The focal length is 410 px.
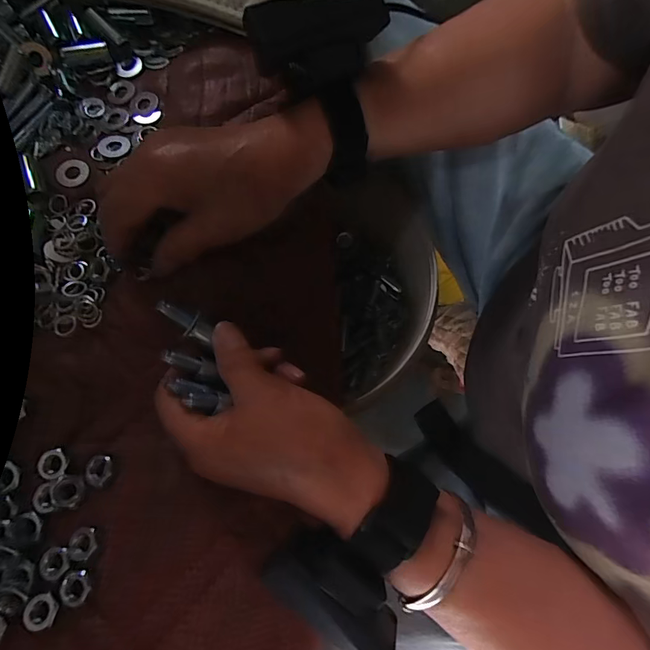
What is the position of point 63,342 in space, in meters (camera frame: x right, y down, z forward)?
(-0.158, 0.010, 0.244)

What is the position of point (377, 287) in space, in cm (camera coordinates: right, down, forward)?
(6.7, -4.8, 51.8)

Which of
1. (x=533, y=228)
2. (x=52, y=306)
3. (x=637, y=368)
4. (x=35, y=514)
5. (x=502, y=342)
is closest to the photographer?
(x=637, y=368)

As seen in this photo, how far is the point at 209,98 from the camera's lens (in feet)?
0.96

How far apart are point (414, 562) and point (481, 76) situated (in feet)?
0.87

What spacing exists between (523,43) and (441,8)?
101.4 centimetres

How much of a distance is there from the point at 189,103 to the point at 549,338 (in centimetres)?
28.4

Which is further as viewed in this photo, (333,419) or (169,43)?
(169,43)

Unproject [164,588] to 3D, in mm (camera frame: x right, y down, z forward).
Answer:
(-85, 139, 214)

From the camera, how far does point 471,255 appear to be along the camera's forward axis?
40.1 cm

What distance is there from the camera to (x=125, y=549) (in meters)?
0.21

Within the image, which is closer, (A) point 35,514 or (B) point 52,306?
(A) point 35,514

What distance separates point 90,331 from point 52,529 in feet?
0.36

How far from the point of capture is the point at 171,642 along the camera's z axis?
0.21m

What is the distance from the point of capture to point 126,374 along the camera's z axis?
24.5cm

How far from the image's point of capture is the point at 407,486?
0.20 m

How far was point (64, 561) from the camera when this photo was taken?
0.691 ft

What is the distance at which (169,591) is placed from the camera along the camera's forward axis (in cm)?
21.5

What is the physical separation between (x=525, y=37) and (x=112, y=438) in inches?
13.08

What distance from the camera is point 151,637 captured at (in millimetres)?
206

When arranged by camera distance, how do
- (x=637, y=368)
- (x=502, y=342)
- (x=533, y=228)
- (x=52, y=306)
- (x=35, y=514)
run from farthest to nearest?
(x=533, y=228) > (x=502, y=342) > (x=52, y=306) > (x=35, y=514) > (x=637, y=368)

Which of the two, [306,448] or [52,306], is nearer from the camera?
[306,448]

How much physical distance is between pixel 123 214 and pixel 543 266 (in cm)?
23.6
